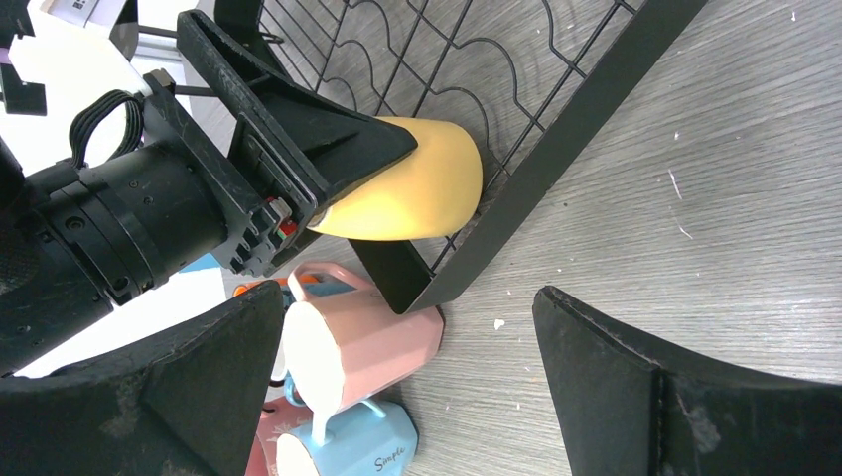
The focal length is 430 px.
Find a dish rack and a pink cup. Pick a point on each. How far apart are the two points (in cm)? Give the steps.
Dish rack: at (524, 68), depth ≈ 27.8 cm
Pink cup: at (357, 346), depth ≈ 29.1 cm
Difference in the image plane ≈ 21.4 cm
Depth difference = 29.1 − 27.8 = 1.3 cm
Total distance = √(difference in the image plane² + depth difference²) = √(21.4² + 1.3²) = 21.4 cm
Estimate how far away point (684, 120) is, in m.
0.218
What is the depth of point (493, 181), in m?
0.298
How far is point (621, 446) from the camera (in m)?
0.088
